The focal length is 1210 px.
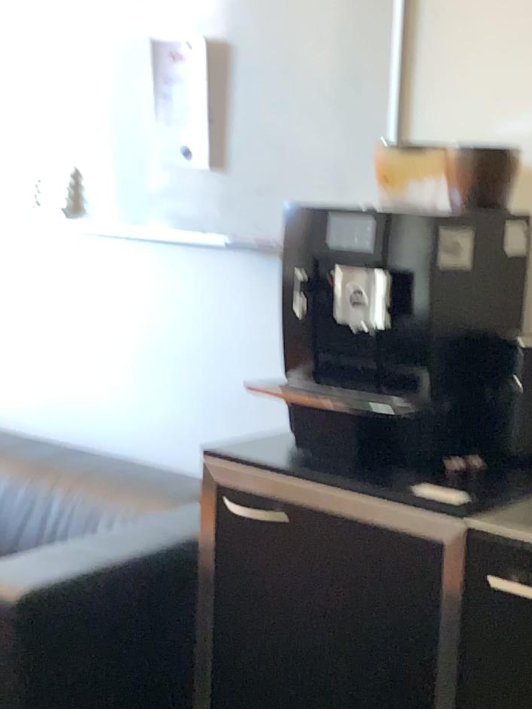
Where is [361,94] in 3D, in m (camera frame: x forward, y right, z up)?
(2.59, 0.20, 0.55)

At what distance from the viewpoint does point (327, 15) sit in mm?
2640

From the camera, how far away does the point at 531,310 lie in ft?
7.76

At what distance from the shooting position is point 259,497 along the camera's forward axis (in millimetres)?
2115

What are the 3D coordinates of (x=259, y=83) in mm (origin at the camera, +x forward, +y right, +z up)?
(2785, -14, 617)

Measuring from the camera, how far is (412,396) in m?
2.10

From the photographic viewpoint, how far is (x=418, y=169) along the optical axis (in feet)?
8.13

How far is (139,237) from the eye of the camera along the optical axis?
3.11 m

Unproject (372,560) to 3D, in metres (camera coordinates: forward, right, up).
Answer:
(1.97, 0.17, -0.34)

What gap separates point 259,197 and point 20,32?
0.98 meters

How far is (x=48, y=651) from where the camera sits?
7.33 ft

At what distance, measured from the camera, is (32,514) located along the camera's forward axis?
3.00 metres

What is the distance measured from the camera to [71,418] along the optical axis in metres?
3.36
